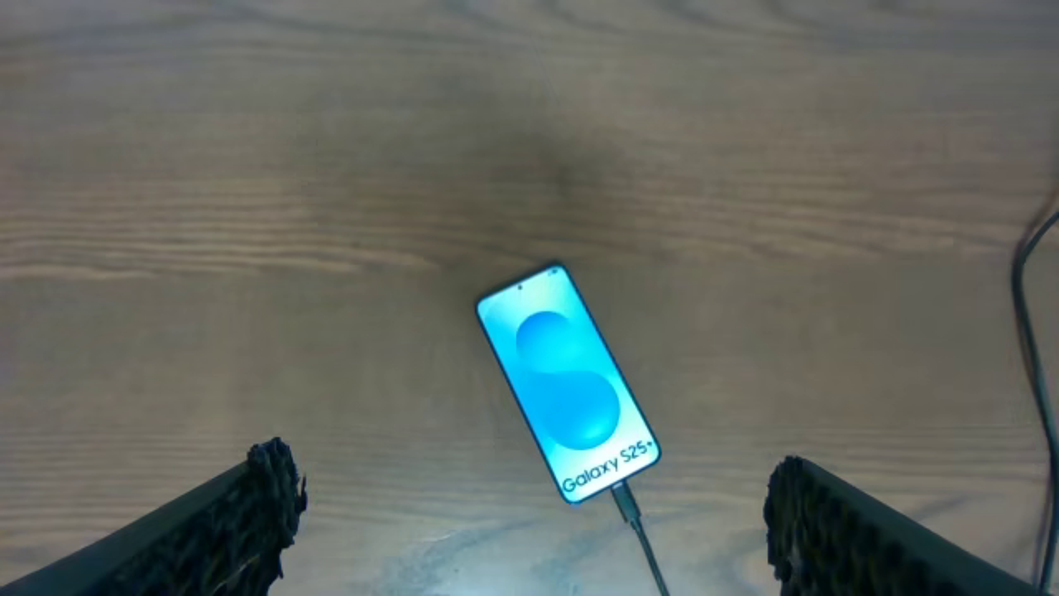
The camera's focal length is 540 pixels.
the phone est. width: 74 millimetres
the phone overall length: 157 millimetres
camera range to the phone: 367 millimetres
